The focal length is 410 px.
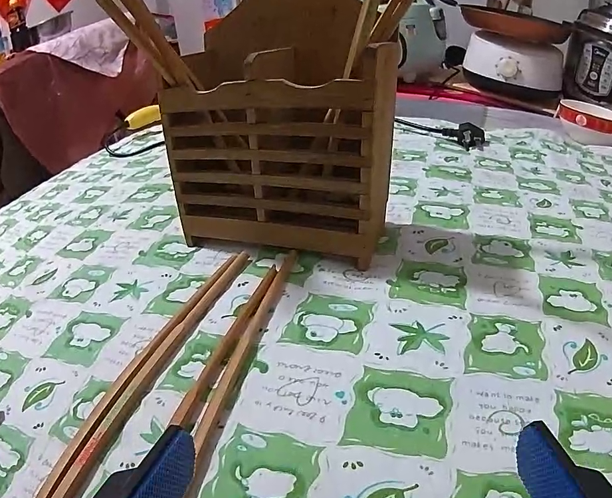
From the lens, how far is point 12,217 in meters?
0.42

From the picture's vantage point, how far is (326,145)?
0.766 ft

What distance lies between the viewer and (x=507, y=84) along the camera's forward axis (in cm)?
71.6

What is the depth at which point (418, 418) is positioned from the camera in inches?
6.20

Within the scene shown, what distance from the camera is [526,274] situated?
235 mm

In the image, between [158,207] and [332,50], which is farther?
[158,207]

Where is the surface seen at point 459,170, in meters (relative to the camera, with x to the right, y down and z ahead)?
(0.152, -0.083, 0.390)

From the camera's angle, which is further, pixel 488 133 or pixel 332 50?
pixel 488 133

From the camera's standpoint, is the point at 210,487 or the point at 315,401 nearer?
the point at 210,487

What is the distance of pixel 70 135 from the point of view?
150.7 centimetres

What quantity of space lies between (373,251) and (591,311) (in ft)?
0.48

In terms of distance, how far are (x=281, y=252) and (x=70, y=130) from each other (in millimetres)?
1654

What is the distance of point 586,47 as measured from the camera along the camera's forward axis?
0.62 m

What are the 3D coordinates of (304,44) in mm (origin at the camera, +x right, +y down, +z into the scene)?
(-5, -141, 258)

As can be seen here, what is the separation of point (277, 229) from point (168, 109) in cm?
11.1

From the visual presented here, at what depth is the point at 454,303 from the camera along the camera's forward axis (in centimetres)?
21.8

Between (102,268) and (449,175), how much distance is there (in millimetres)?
317
